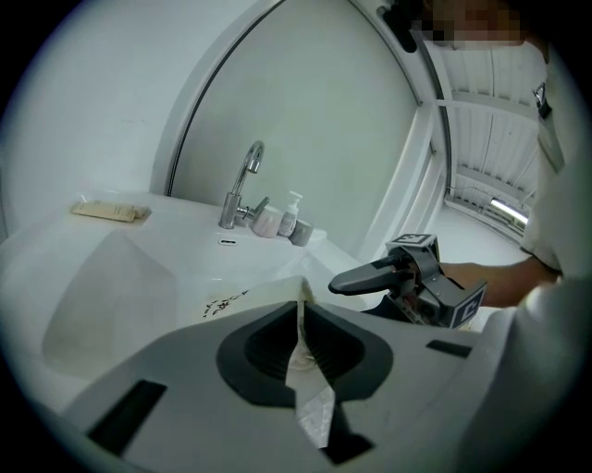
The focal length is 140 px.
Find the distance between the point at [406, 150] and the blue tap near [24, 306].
I don't see a blue tap.
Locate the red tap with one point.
I don't see any red tap in this image.
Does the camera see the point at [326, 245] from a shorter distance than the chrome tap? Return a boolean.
false
